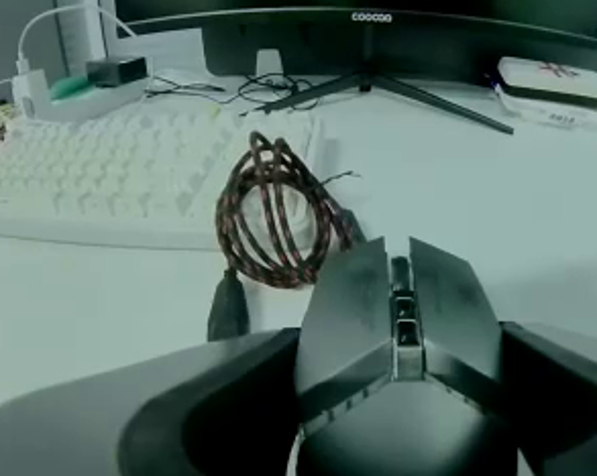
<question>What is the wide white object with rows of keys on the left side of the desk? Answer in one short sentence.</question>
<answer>It is a computer keyboard.</answer>
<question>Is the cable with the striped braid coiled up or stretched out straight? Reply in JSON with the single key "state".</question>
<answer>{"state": "coiled up"}</answer>
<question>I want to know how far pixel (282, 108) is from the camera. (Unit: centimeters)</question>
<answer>35.0 cm</answer>
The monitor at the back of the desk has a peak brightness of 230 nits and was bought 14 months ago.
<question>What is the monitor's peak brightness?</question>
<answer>230 nits</answer>
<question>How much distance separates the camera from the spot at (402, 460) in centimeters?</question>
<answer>7.5 cm</answer>
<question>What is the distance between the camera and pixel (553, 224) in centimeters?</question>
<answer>17.0 cm</answer>
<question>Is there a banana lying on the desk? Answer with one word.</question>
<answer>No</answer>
